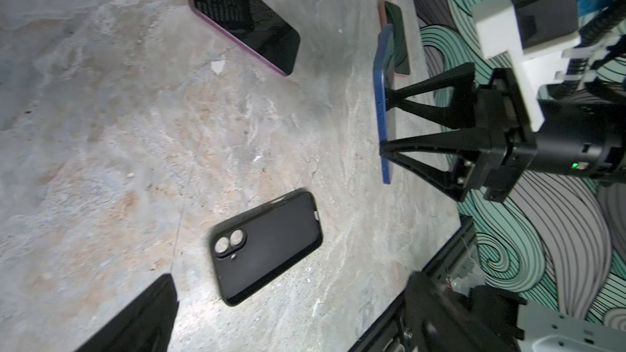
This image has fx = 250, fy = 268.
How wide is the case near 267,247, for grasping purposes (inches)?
roughly 3.3 inches
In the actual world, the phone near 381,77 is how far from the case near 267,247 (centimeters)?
Estimated: 21.9 centimeters.
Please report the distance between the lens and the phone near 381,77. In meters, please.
Roughly 0.212 meters.
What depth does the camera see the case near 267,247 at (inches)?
It's 11.8 inches away.
